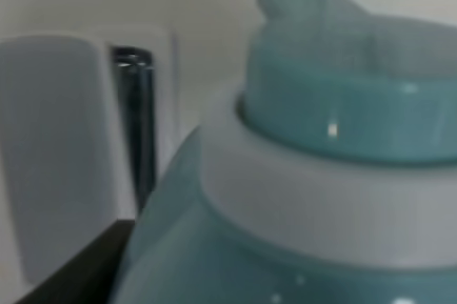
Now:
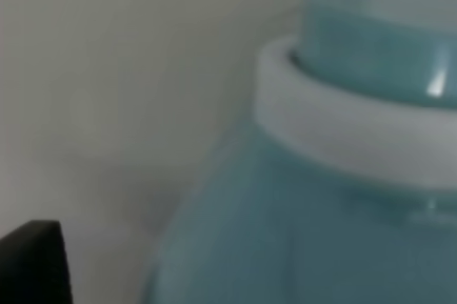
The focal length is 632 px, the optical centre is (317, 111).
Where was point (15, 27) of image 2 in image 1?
out of view
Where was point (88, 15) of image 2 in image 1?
out of view
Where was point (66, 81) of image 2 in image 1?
out of view
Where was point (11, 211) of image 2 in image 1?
out of view
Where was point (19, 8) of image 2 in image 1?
out of view
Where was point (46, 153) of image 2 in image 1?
out of view
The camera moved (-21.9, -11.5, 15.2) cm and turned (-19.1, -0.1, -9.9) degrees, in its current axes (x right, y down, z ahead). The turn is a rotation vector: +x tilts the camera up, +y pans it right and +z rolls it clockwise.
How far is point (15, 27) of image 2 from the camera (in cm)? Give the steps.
Match in image 1: out of view, so can't triangulate
Estimated depth ≈ 14.5 cm
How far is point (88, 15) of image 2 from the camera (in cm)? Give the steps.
Match in image 1: out of view, so can't triangulate
Estimated depth ≈ 14.3 cm
